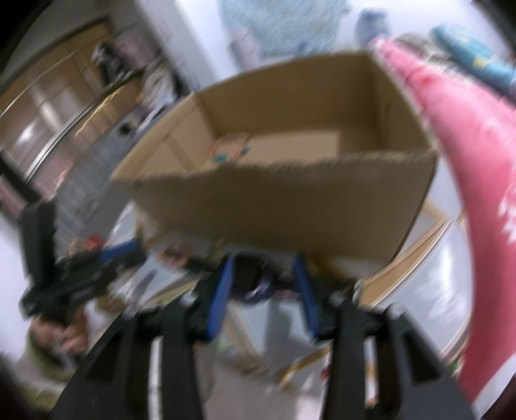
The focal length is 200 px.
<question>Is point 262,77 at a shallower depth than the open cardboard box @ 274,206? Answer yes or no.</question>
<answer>No.</answer>
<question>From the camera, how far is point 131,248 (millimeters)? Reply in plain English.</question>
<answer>Somewhere near 192 millimetres.</answer>
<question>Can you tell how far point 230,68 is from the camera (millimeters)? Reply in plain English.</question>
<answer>I'd estimate 1723 millimetres.</answer>
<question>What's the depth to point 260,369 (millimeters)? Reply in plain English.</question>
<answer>The depth is 117 millimetres.</answer>
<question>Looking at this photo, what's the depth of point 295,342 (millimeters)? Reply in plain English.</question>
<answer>Roughly 123 millimetres.</answer>
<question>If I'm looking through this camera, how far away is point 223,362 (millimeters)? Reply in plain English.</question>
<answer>Roughly 130 millimetres from the viewpoint.</answer>
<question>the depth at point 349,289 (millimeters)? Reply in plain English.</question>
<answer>It's roughly 119 millimetres from the lens.</answer>
